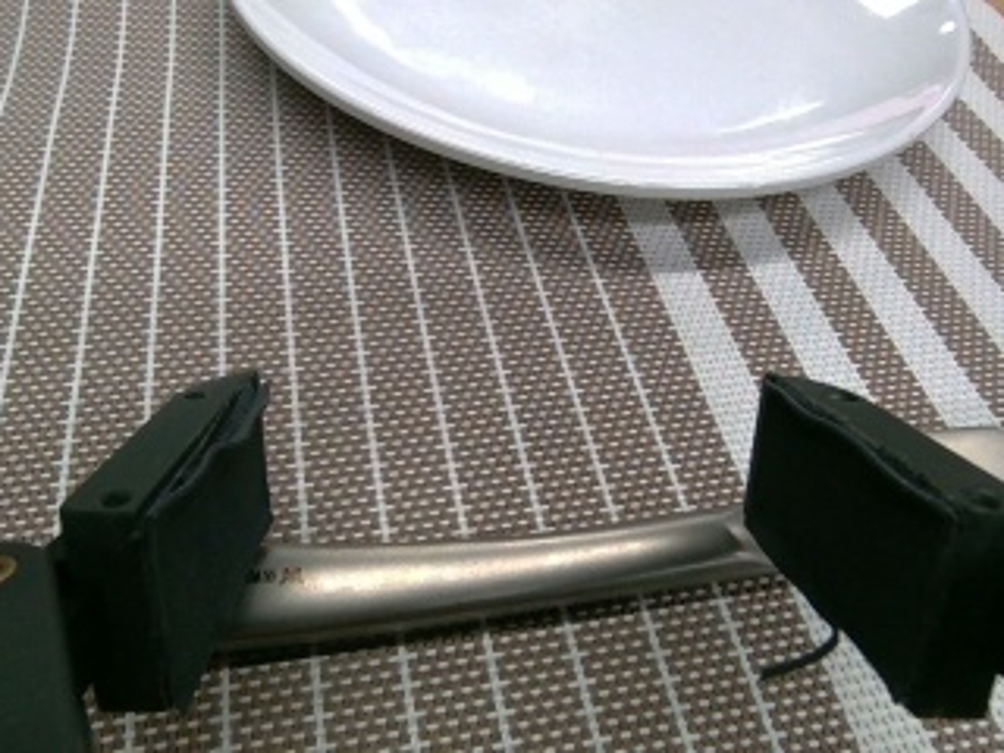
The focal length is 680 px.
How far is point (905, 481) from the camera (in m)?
0.07
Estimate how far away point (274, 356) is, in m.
0.13
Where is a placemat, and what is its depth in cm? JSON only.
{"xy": [509, 337], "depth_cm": 13.4}
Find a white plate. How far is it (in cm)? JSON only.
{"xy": [641, 98], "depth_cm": 17.3}
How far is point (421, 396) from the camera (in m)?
0.12
